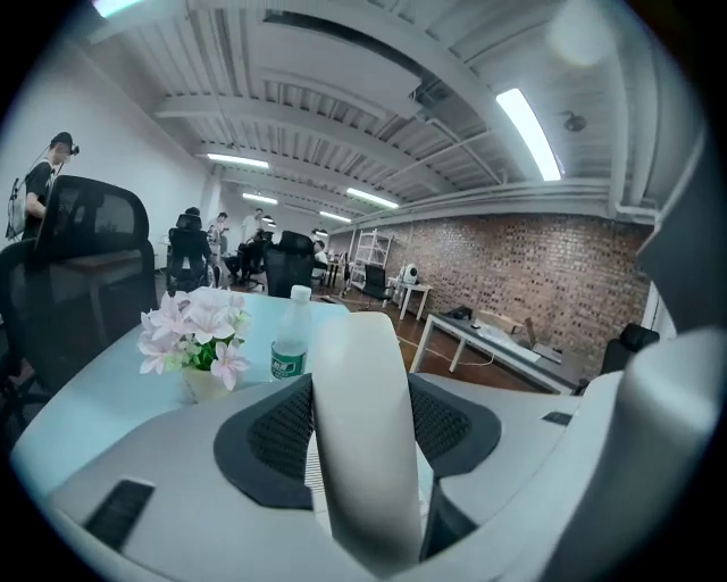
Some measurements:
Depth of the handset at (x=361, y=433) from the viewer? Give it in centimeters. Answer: 7.0 centimeters
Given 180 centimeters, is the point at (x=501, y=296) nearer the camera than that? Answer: nope
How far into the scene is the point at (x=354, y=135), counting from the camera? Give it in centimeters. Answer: 212.7 centimeters
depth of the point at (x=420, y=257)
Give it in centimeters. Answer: 408.2 centimeters
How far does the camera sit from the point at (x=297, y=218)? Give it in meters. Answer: 5.063 meters
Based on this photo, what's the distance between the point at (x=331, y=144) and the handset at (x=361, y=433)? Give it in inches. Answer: 151.8 inches
